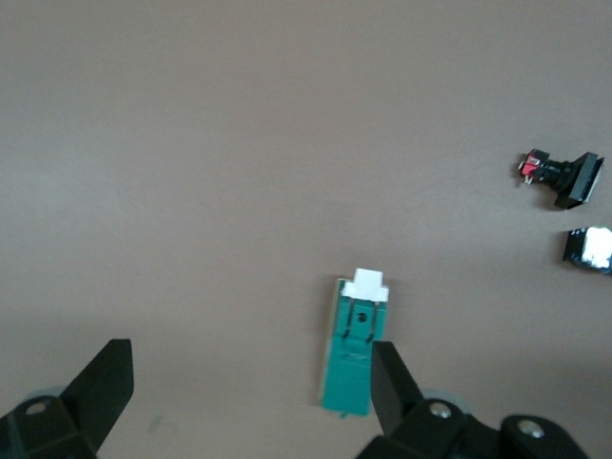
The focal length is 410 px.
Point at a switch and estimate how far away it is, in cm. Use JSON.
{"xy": [358, 348], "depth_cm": 37.7}
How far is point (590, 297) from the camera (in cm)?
40.1
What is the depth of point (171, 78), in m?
0.450
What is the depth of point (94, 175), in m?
0.441
